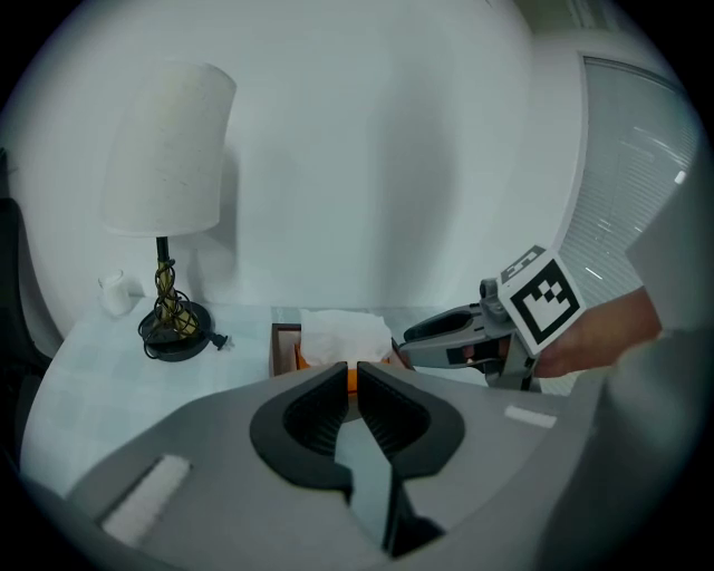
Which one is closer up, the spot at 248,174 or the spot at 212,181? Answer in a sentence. Of the spot at 212,181 and the spot at 248,174, the one nearer the lens is the spot at 212,181.
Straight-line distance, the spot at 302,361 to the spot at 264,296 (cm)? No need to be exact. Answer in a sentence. In the real scene, the spot at 302,361 and the spot at 264,296 are separated by 23 cm, point to point.
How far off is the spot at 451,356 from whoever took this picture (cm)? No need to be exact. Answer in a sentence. The estimated depth of the spot at 451,356 from the camera is 16 cm.
